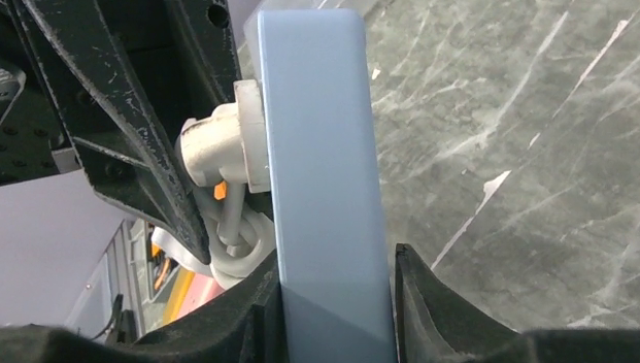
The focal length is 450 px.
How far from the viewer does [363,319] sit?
0.348ft

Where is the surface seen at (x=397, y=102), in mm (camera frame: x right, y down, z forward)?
(66, -67, 377)

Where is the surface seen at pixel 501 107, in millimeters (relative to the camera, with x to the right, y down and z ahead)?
(123, -50, 294)

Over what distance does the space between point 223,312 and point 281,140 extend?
0.044 m

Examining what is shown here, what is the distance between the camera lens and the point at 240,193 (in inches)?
5.78

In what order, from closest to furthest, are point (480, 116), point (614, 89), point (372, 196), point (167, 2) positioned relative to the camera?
point (372, 196), point (167, 2), point (614, 89), point (480, 116)

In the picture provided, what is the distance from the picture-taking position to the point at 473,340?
68 millimetres

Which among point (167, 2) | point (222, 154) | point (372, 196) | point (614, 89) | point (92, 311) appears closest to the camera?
point (372, 196)

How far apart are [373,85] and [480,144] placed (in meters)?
0.151

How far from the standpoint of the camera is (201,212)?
0.146m

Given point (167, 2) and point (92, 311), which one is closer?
point (167, 2)

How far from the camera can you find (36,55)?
0.167m

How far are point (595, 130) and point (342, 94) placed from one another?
19.7 cm

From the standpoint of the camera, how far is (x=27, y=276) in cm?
78.8

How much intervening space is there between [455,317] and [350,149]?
0.160ft

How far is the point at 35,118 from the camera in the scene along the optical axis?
255mm

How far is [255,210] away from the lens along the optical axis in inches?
6.14

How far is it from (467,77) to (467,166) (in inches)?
2.86

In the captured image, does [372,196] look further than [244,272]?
No

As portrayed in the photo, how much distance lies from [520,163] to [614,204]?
6.3 centimetres

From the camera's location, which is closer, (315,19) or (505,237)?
(315,19)

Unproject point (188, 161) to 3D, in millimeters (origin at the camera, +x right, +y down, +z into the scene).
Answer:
(-39, -6, 138)

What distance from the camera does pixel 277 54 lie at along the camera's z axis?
116 millimetres
